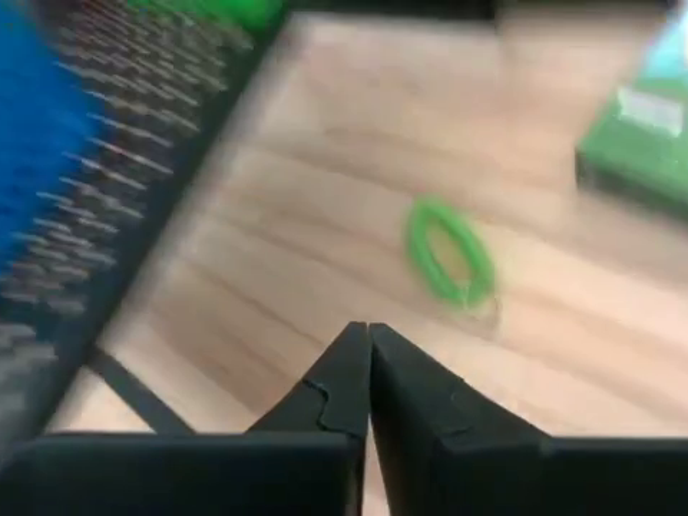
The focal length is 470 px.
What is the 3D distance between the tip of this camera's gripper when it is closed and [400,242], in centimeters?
14.8

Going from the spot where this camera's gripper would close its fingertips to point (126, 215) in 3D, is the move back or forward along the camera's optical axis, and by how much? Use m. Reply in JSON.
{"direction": "forward", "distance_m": 0.028}

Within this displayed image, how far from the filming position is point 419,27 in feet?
1.000

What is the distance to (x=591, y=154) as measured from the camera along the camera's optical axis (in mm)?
199

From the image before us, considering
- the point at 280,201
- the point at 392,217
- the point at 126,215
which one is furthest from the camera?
the point at 280,201

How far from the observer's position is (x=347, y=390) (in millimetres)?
71

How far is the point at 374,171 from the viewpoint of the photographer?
0.911ft

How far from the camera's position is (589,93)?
0.788 ft

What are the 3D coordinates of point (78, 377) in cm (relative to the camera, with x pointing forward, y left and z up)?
(13.0, 7.6, -3.4)

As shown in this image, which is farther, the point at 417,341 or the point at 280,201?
the point at 280,201

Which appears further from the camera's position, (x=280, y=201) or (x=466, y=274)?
(x=280, y=201)

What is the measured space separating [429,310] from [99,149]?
16.0 centimetres

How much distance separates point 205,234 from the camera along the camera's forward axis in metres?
0.315

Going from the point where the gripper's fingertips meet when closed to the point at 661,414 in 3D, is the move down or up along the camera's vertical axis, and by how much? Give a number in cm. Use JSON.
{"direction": "down", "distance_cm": 4.1}

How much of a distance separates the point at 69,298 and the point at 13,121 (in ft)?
0.178

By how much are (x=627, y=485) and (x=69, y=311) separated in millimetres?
140

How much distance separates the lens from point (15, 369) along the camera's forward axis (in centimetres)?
13.3

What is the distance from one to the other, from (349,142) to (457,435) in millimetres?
253

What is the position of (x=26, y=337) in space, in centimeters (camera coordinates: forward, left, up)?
(13.6, 9.6, -2.4)

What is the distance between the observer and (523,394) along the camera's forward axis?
0.660ft

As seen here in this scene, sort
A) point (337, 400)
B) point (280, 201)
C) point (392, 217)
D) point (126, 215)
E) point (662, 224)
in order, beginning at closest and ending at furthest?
1. point (337, 400)
2. point (126, 215)
3. point (662, 224)
4. point (392, 217)
5. point (280, 201)

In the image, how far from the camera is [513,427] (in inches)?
2.41

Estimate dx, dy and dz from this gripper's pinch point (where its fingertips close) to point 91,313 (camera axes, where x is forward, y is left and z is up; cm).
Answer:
(1.9, 7.9, 0.4)

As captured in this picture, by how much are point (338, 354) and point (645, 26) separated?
0.258m

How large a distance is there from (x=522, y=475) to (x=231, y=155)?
32.4 centimetres

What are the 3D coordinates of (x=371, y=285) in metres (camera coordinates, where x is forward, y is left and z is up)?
(0.250, -0.015, -0.015)
